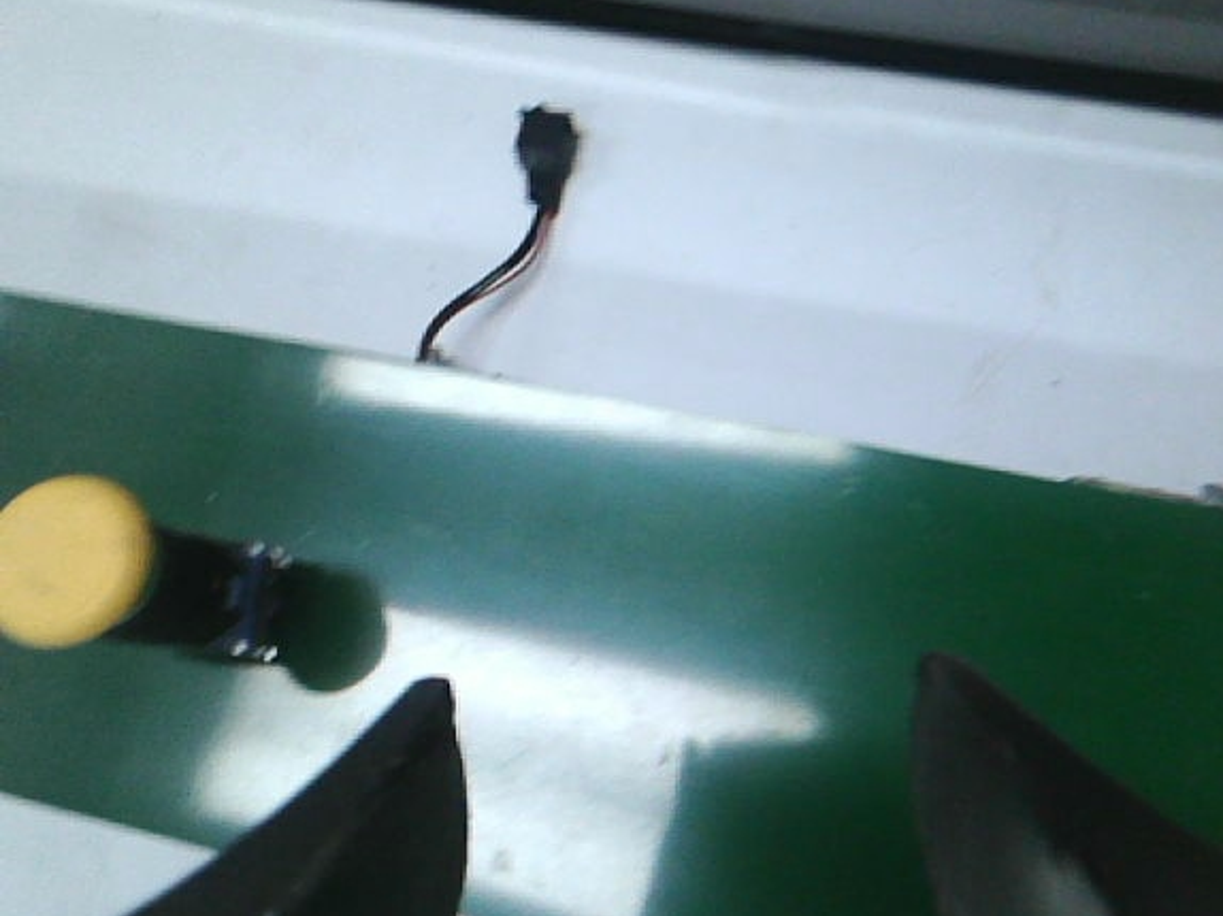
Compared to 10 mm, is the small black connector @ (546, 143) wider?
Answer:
Yes
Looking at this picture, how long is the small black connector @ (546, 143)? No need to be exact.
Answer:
35 mm
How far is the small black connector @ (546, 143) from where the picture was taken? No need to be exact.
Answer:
390 mm
